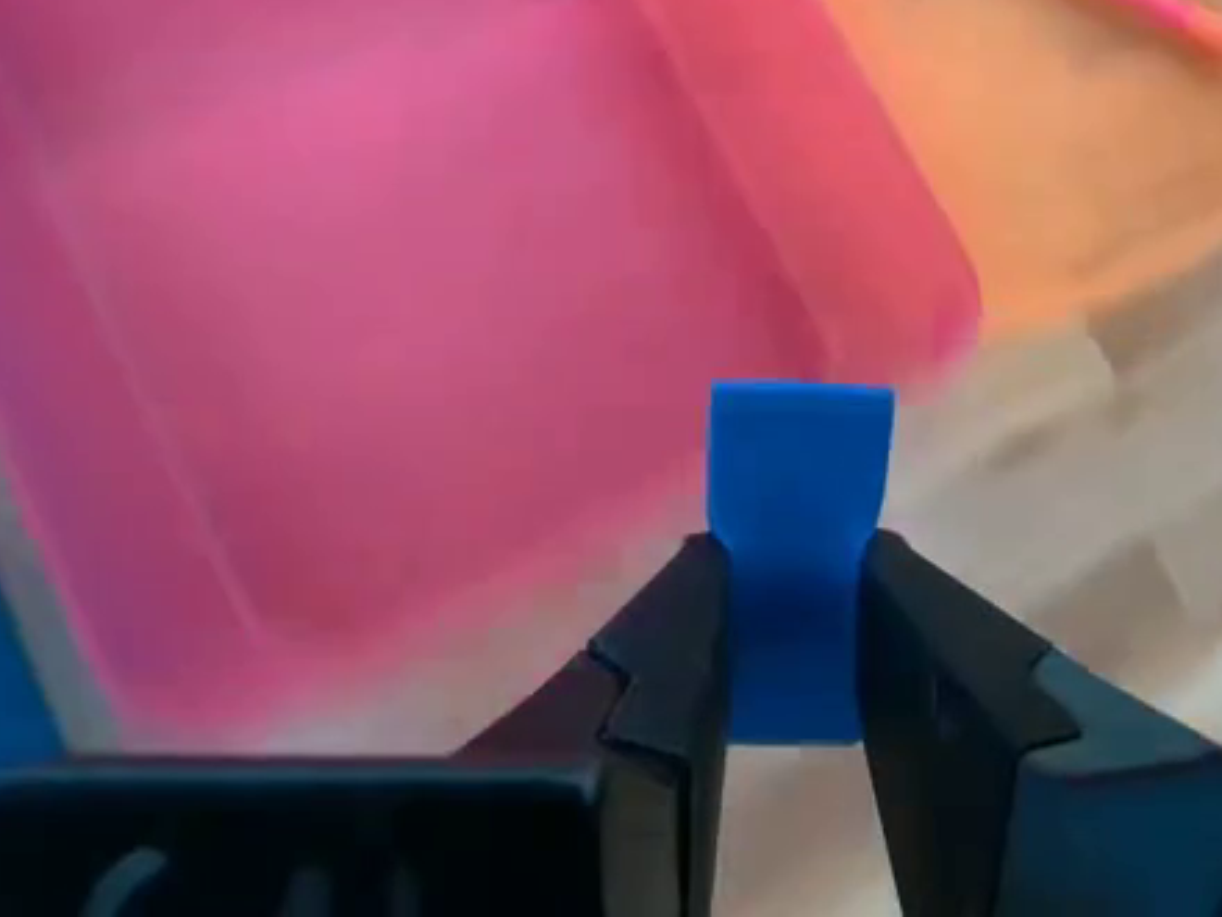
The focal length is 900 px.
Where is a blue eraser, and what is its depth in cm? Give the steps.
Position in the image: (801, 459)
Opposite edges: (791, 742), (801, 383)
Apparent size = sqrt((801 - 791)^2 + (742 - 383)^2) = 359 px
Real size ≈ 4.0 cm
Distance = focal length * real size / apparent size = 900 * 4.0 / 359 = 10.0 cm
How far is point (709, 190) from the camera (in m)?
0.26
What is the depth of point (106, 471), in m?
0.22
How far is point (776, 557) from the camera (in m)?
0.10
